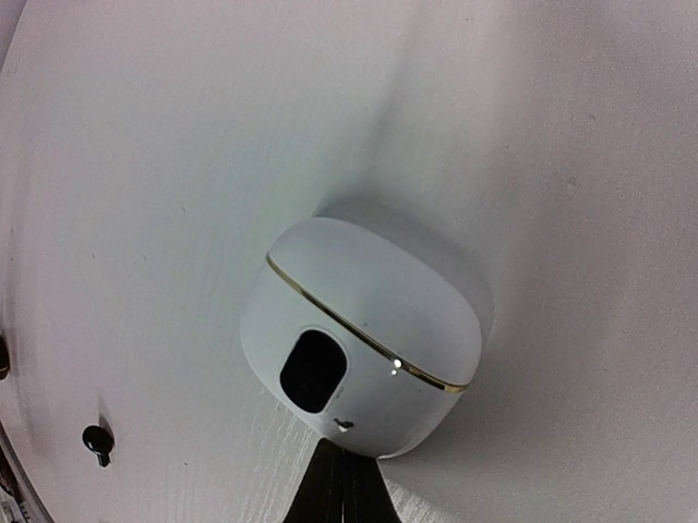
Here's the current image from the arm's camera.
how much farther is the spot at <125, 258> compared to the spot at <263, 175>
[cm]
4 cm
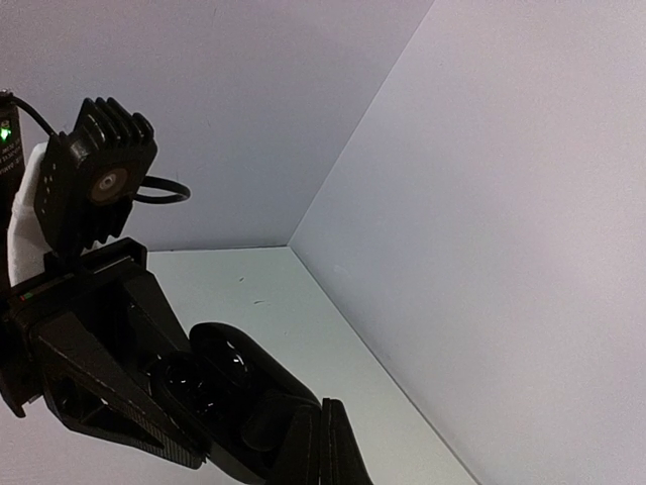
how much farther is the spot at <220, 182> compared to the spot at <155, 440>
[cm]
53 cm
